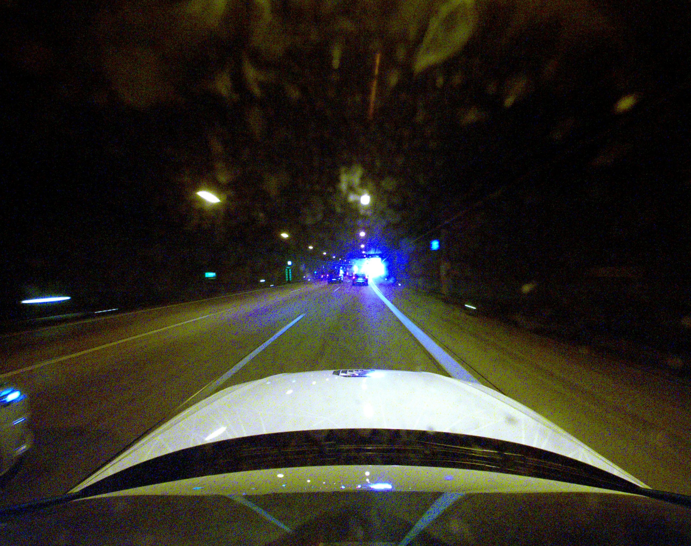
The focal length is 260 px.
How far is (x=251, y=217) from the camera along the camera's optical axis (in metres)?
15.4

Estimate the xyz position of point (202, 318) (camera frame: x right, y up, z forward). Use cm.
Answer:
(-520, -165, 911)

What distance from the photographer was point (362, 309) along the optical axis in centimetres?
1060

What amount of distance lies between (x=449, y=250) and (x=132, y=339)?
45.3 ft

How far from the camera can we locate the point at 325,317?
28.7 ft

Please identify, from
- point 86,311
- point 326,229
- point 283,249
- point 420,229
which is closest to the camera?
point 86,311

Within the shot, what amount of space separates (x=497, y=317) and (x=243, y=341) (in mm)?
7212

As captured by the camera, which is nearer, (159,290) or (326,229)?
(159,290)

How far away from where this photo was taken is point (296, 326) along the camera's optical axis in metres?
7.44

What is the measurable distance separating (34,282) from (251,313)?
23.1 ft

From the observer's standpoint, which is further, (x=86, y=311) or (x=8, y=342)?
(x=86, y=311)

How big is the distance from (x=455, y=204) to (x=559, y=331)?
720cm

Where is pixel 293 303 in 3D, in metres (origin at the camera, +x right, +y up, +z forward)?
(-2.90, -1.61, 13.12)

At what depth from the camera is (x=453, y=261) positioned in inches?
550

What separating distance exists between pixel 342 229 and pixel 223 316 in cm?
1379

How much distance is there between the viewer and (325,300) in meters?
14.5

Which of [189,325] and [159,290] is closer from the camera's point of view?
[189,325]

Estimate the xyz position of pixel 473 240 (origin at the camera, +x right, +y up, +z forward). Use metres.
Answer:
(5.44, 1.36, 11.45)

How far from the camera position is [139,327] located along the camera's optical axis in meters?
7.66

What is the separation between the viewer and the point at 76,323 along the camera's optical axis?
28.2ft

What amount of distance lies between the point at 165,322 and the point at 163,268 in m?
7.81

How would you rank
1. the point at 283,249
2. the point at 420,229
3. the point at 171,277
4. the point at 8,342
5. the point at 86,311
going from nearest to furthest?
the point at 8,342, the point at 86,311, the point at 171,277, the point at 420,229, the point at 283,249

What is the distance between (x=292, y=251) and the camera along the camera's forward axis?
127ft
